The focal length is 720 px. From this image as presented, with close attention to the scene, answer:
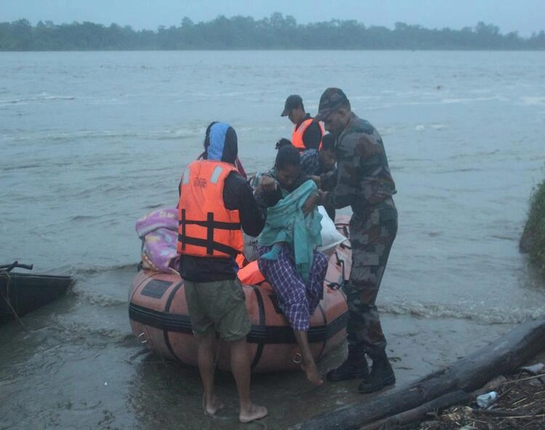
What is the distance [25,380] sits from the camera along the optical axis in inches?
229

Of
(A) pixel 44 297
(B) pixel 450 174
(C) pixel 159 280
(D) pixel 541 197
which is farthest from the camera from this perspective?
(B) pixel 450 174

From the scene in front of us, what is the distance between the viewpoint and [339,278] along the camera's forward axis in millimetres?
6129

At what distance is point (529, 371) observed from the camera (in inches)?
196

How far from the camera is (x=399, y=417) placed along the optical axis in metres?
4.28

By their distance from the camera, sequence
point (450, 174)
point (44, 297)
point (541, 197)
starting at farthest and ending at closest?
point (450, 174)
point (541, 197)
point (44, 297)

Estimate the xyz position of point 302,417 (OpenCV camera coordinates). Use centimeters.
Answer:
(21, 143, 508)

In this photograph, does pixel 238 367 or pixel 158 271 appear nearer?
pixel 238 367

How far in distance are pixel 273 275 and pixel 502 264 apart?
4.95 m

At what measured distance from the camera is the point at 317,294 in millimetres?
5359

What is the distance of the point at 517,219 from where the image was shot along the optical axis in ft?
38.8

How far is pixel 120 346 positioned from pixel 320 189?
2.50 m

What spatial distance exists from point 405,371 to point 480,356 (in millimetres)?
1030

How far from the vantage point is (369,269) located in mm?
4953

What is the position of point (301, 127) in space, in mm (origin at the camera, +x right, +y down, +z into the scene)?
(306, -933, 7656)

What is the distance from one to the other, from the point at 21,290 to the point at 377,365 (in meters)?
3.67

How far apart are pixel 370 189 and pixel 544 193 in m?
5.10

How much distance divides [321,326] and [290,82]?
39411mm

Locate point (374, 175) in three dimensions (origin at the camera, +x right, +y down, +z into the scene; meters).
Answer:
(0.70, -0.27, 4.91)

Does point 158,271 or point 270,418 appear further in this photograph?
point 158,271

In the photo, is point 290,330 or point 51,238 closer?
point 290,330

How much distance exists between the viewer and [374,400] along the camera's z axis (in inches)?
176

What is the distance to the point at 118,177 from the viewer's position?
15578 mm
